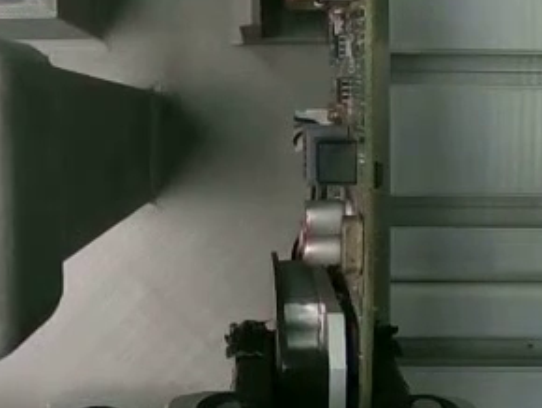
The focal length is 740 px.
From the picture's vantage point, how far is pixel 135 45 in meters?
0.196

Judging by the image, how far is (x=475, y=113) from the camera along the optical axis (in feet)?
0.665

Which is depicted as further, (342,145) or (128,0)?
(128,0)

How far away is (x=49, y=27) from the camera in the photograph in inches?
6.67

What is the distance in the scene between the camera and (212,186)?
0.660 ft

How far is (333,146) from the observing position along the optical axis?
137 mm

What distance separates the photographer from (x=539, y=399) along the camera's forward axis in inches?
8.37

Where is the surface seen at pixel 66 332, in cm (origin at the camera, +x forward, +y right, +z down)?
(20.6, -5.6, 3.5)

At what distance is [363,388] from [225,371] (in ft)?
0.288

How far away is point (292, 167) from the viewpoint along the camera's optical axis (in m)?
0.200

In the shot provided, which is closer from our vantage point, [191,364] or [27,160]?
[27,160]

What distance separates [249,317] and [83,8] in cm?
9.3

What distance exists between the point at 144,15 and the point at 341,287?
0.320 ft

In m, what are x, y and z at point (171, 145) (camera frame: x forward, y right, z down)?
(0.200, -0.027, -0.016)

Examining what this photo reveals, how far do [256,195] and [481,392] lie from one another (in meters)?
0.085

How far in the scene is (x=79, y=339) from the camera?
20.6cm

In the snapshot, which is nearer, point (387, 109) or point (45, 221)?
point (45, 221)
